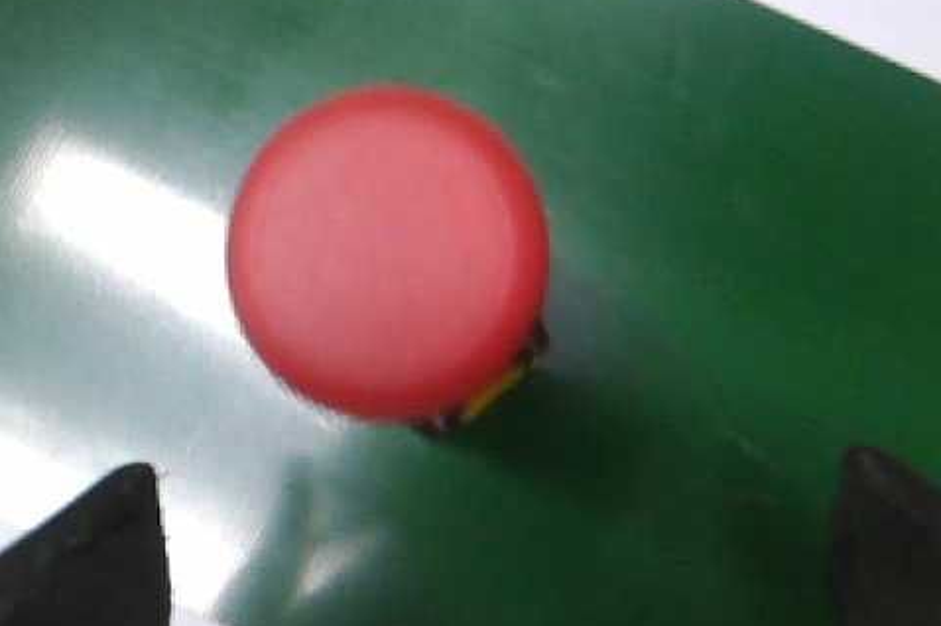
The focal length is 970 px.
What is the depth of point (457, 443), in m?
0.18
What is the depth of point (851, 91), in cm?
19.5
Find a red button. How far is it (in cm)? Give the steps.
Pixel: (390, 245)
Endpoints: (388, 87), (388, 418)
Span in the image = 418 − 87 = 331 px
Real span ≈ 3.0 cm
Distance from the camera = focal length × real span ÷ span in the image = 970 × 3.0 ÷ 331 = 8.8 cm
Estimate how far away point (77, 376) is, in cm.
18.4
